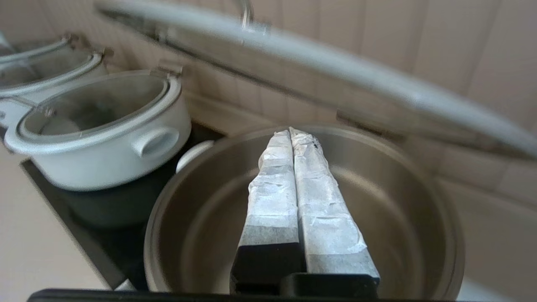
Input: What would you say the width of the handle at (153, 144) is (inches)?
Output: about 1.9 inches
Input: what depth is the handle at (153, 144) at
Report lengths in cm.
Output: about 49.7 centimetres
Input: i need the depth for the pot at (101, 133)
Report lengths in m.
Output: about 0.457 metres
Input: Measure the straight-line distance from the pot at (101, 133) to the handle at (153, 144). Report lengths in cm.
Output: about 8.4 centimetres
